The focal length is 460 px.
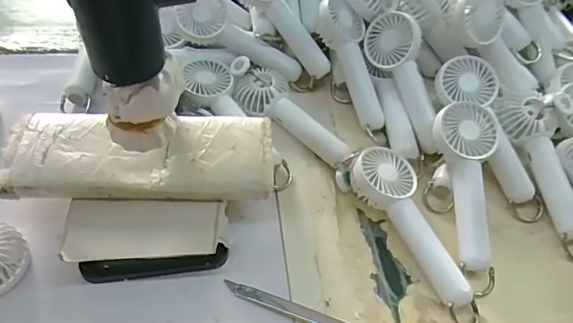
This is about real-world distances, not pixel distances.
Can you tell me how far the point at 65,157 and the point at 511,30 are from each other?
47.1 cm

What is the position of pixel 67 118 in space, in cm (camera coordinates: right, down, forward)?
(-18.9, -3.7, 38.9)

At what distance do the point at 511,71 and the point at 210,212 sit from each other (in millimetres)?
360

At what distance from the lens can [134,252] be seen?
34.9 cm

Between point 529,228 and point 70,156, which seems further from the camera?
point 529,228

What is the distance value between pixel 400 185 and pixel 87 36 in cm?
27.8

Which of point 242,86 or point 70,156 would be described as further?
point 242,86

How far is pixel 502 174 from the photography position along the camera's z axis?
1.444 ft

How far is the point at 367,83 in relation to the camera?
0.473 meters

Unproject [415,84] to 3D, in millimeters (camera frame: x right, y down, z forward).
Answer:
(129, -77, 463)

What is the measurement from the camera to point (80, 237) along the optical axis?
1.147ft

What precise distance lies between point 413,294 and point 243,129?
19.8 cm

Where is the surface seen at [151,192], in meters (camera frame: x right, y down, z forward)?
(-0.107, 0.025, 0.360)

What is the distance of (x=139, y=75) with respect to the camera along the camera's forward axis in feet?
0.899

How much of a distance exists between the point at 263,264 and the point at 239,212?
0.171 feet

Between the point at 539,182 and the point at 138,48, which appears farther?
the point at 539,182

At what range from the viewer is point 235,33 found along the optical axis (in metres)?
0.485

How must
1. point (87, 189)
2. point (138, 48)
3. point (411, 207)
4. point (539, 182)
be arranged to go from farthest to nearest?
point (539, 182)
point (411, 207)
point (87, 189)
point (138, 48)

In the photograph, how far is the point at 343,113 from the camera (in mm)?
492

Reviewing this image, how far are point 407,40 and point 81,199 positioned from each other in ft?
1.111

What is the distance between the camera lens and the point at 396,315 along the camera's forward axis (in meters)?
0.368

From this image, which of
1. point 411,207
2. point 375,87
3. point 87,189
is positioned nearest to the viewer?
point 87,189

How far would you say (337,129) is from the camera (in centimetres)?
47.9
